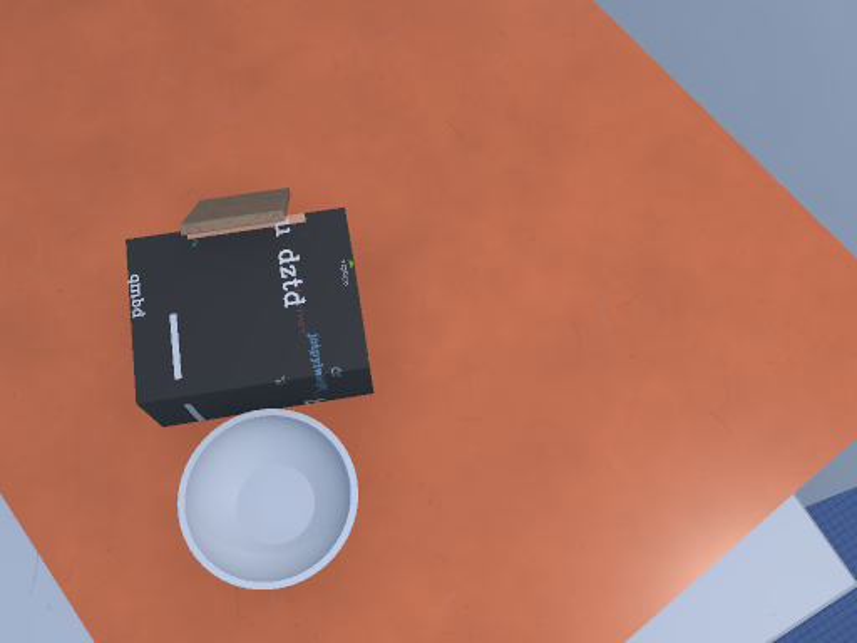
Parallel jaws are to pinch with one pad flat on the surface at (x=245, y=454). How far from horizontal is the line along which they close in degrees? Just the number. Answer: 53
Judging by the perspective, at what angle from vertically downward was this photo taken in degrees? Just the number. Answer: 20
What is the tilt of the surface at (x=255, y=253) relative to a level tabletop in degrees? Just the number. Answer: 0
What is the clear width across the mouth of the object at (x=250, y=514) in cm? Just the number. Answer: 8
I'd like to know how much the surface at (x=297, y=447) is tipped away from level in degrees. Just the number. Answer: 38
